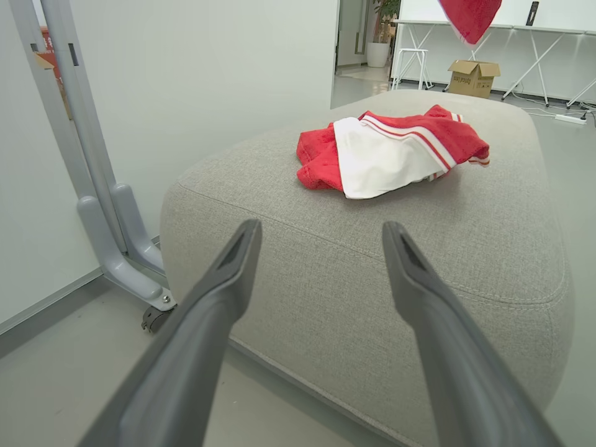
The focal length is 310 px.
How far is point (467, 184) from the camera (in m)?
0.398
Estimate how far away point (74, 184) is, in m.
0.558
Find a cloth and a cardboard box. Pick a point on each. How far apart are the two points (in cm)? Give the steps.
Cloth: at (377, 153), depth ≈ 37.0 cm
Cardboard box: at (470, 79), depth ≈ 280.7 cm
Difference across the image ≈ 182.3 cm
Depth difference = 280.7 − 37.0 = 243.7 cm
Total distance = √(difference across the image² + depth difference²) = √(182.3² + 243.7²) = 304.3 cm
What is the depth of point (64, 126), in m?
0.518
